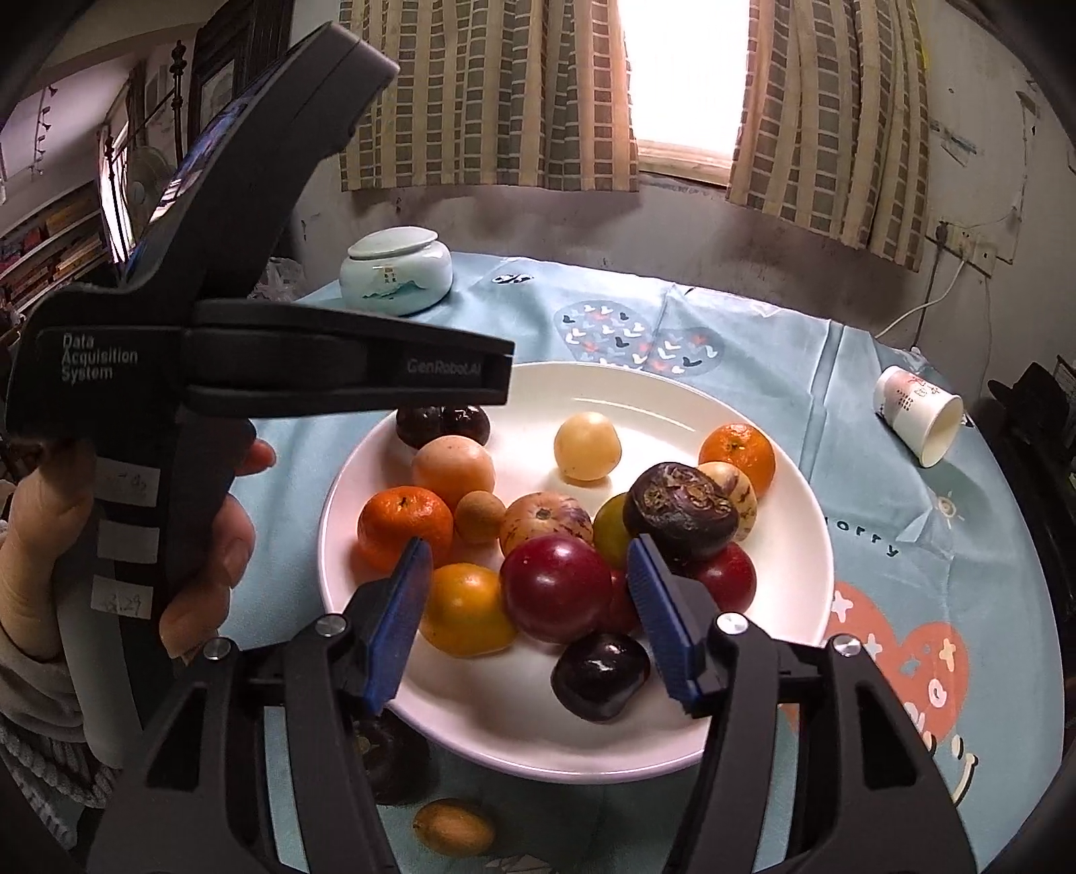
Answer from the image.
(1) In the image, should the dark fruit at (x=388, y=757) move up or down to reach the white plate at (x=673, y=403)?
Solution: Up
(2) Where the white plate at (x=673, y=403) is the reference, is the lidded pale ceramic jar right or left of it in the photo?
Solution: Left
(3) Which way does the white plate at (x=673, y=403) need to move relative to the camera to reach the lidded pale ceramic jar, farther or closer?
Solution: Farther
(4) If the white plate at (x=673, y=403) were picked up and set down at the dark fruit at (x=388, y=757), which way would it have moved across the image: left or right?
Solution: Left
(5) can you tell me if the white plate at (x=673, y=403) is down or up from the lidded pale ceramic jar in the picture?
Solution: Down
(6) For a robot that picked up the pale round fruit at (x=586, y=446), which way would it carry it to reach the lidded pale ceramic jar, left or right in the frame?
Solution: Left
